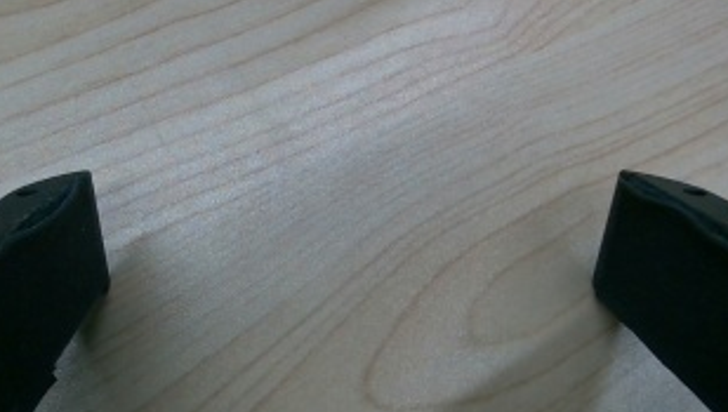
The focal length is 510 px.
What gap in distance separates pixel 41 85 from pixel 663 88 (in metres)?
0.140

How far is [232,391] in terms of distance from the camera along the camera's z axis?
0.087 meters

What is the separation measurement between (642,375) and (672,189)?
3.8 cm

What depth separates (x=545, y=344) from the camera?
0.317 feet

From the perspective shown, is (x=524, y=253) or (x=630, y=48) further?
(x=630, y=48)

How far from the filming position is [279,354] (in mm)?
90

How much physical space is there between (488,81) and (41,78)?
0.100 meters

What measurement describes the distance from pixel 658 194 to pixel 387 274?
4.6 centimetres

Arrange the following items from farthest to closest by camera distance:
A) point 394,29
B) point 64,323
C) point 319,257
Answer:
1. point 394,29
2. point 319,257
3. point 64,323

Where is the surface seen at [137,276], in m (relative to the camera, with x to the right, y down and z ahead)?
(-0.043, 0.013, 0.093)

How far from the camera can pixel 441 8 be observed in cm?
12.5

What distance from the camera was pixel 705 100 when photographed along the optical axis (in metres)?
0.122

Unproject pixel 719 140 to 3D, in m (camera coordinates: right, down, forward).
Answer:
(0.077, -0.014, 0.118)

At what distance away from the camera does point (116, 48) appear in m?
0.112

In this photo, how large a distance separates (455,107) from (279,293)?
5.6cm

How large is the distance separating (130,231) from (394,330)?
5.4 centimetres

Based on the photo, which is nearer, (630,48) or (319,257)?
(319,257)

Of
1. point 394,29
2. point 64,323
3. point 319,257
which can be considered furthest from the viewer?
point 394,29

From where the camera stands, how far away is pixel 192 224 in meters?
0.098

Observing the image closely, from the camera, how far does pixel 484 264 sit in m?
0.101

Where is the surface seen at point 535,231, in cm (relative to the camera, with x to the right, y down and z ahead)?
(3.4, 0.5, 10.5)

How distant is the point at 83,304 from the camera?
74 millimetres
